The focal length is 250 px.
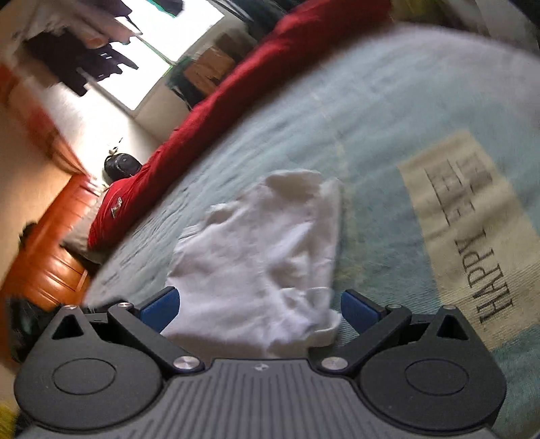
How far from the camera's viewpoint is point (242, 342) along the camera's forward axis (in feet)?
0.572

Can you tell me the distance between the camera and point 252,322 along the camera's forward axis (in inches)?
7.06

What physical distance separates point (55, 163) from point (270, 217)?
7.042 feet

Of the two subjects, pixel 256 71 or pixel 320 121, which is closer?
pixel 320 121

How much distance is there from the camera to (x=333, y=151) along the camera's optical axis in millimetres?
262

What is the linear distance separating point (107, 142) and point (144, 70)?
88.9 centimetres

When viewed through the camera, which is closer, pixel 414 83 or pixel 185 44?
pixel 414 83

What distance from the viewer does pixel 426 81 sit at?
209 millimetres

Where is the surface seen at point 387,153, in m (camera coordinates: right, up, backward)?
(0.115, 0.070, -0.200)

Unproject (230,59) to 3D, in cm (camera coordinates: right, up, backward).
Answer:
(-22.4, 123.7, -150.2)

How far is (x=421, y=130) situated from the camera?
182 mm

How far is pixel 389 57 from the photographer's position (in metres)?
0.301

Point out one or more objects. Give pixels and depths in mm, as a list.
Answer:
- red duvet (216, 111): 706 mm
- orange wooden headboard (47, 257): 1157 mm

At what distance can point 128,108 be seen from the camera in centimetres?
240.3

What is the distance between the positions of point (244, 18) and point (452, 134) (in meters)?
1.999

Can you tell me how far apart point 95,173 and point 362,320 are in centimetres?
233.1

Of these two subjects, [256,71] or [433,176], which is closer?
[433,176]

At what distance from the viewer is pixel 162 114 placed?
2434 millimetres
